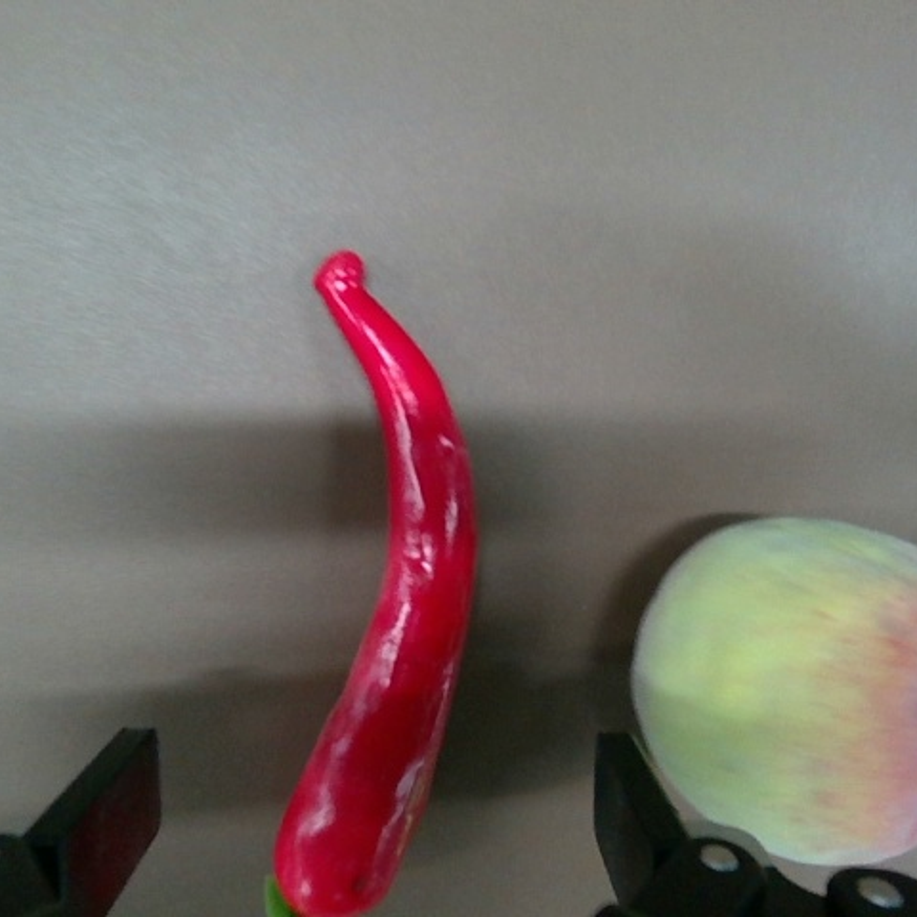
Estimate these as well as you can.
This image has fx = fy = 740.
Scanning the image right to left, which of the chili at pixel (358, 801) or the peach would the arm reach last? the chili
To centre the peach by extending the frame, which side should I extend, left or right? right
